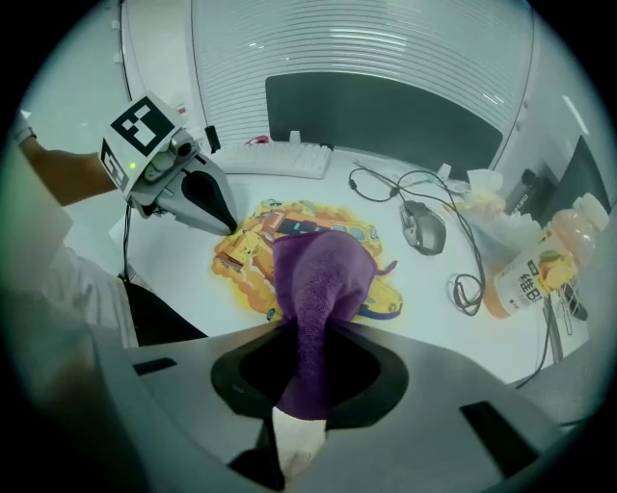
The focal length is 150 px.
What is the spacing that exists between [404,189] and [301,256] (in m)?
0.291

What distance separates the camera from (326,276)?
0.370ft

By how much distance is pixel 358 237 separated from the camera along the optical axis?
0.197 m

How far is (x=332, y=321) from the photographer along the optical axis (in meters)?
0.097

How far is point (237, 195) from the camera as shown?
0.270 metres

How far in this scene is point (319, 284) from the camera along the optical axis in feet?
0.361

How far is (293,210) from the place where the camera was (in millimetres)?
234

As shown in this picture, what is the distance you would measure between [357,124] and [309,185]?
1.047ft

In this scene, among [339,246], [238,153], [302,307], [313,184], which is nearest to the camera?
[302,307]

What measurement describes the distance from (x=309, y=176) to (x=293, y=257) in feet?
0.766

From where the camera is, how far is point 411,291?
147 mm

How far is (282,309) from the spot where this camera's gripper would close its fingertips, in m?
0.036

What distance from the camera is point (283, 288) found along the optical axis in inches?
5.43

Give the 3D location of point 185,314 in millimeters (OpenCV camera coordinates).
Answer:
(-138, 75, 123)

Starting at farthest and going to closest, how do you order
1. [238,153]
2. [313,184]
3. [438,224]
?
[238,153]
[313,184]
[438,224]

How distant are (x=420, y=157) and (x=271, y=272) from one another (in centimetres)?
57.7

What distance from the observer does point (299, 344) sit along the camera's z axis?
8.9cm

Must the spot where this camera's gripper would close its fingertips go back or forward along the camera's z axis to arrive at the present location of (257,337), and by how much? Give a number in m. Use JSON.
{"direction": "back", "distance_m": 0.035}

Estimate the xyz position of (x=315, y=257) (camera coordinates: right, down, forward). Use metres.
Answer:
(0.005, 0.009, 0.126)

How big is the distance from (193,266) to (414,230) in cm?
31.0

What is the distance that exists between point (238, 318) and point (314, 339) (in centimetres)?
8.3

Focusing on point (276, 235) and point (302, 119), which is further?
point (302, 119)

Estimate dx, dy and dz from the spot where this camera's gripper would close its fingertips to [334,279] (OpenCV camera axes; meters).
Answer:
(0.026, -0.027, 0.005)

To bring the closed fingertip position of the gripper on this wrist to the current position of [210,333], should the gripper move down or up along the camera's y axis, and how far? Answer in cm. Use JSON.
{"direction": "down", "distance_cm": 3.3}

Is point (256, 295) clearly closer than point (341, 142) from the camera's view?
Yes

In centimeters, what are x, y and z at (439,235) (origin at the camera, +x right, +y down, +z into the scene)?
(18.1, -1.6, 16.5)

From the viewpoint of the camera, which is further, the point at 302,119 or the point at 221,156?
the point at 302,119
